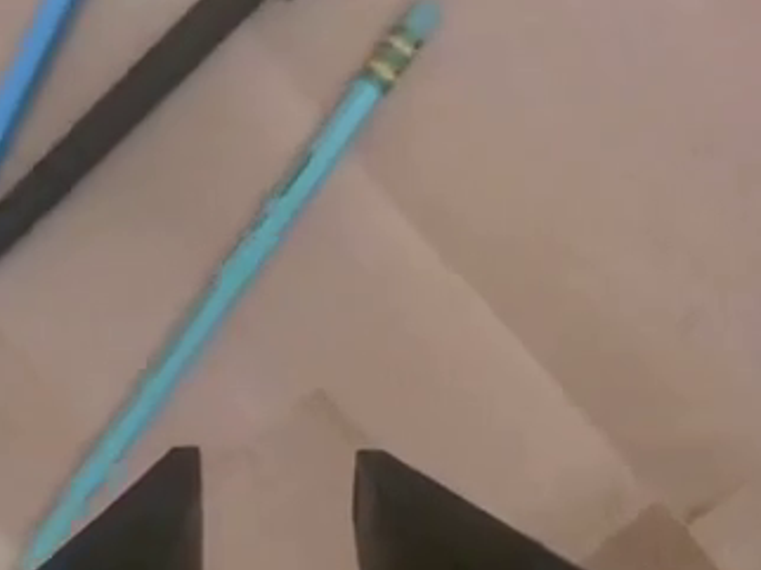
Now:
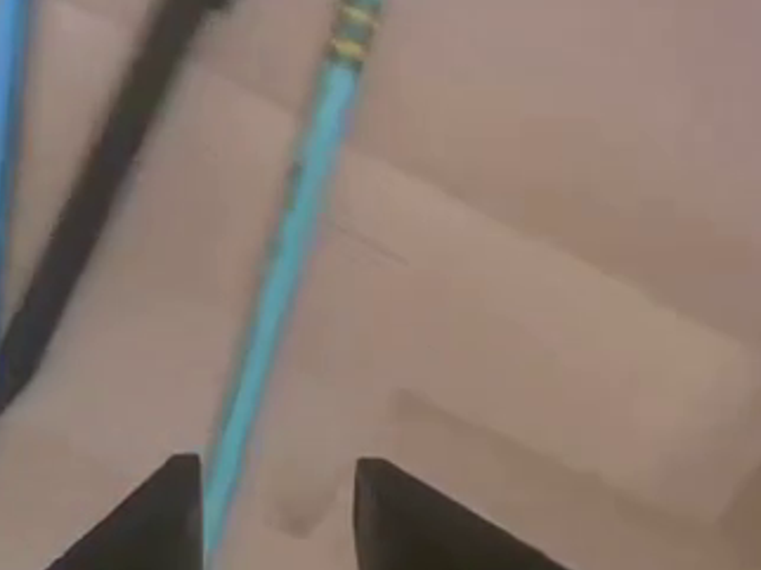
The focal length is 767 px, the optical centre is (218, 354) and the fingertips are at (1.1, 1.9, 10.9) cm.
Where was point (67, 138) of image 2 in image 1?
[112, 56]
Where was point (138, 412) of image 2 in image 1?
[81, 328]
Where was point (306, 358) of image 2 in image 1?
[248, 332]
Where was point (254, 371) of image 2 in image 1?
[199, 327]
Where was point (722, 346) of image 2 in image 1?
[593, 441]
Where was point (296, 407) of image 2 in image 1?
[223, 374]
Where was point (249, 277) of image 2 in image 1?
[226, 241]
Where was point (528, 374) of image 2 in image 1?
[429, 411]
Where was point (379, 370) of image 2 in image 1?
[306, 365]
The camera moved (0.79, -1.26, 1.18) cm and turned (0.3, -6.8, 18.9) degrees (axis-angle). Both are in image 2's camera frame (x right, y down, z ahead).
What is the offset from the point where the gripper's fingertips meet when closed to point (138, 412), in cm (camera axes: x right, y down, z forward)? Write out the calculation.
In image 1: (81, 328)
Lens distortion: small
With the camera's turn undone = (81, 328) rotated by (-0.3, 6.8, -18.9) degrees = (171, 363)
Shift in y = 363 - 412 = -49 px
Pixels from centre = 363 - 354 = 9 px
Depth = (focal length × move down - pixels from centre × move ahead) / shift = (767 × (-1.26) - 9 × 1.18) / (-49) = (-966.42 - 10.62) / (-49) = -977.04 / (-49) = 19.9 cm
Right of the camera = (x - centre x) × depth / focal length = (138 - 218) × 19.9 / 767 = -2.1 cm
Down from the camera = (y - centre y) × depth / focal length = (412 - 354) × 19.9 / 767 = 1.5 cm
Offset = (right, down, depth) - fingertips = (-2.1, 1.5, 19.9) - (1.1, 1.9, 10.9) = (-3.2, -0.4, 9.0) cm
Between the fingers? no
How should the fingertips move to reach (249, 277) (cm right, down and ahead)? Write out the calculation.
In image 1: (226, 241)
Lens distortion: small
With the camera's turn undone = (226, 241) rotated by (-0.3, 6.8, -18.9) degrees = (279, 233)
Shift in y = 233 - 277 = -44 px
Pixels from centre = 233 - 354 = -121 px
Depth = (focal length × move down - pixels from centre × move ahead) / shift = (767 × (-1.26) - (-121) × 1.18) / (-44) = (-966.42 - (-142.78)) / (-44) = -823.64 / (-44) = 18.7 cm
Right of the camera = (x - centre x) × depth / focal length = (249 - 218) × 18.7 / 767 = 0.8 cm
Down from the camera = (y - centre y) × depth / focal length = (277 - 354) × 18.7 / 767 = -1.9 cm
Offset = (right, down, depth) - fingertips = (0.8, -1.9, 18.7) - (1.1, 1.9, 10.9) = (-0.3, -3.8, 7.8) cm
Between the fingers? no
